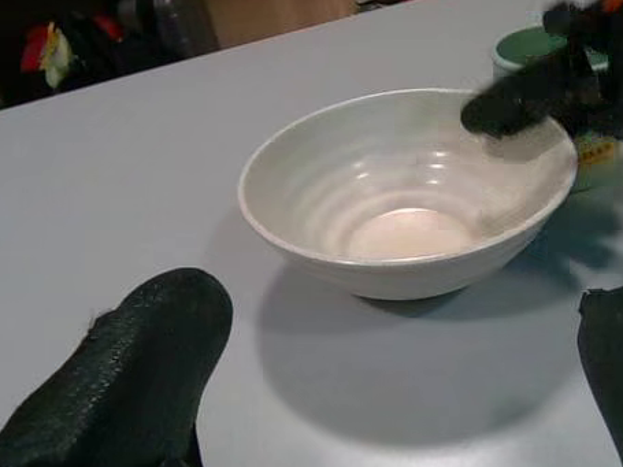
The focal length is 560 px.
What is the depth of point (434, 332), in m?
0.27
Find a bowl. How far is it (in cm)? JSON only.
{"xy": [405, 191], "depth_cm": 33.2}
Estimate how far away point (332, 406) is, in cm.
24.6
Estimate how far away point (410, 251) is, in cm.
30.5
